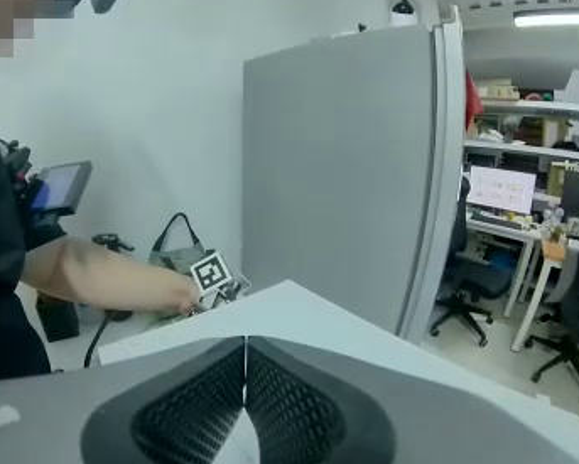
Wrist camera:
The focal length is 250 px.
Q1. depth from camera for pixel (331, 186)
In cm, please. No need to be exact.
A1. 58 centimeters

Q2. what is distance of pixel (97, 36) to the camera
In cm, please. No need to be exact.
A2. 45 centimeters

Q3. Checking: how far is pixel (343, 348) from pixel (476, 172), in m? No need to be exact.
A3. 2.54 meters

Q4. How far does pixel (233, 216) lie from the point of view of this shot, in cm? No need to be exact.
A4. 89 centimeters

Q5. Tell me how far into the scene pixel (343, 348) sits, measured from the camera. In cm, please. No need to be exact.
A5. 29 centimeters

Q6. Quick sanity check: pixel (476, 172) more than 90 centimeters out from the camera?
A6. Yep

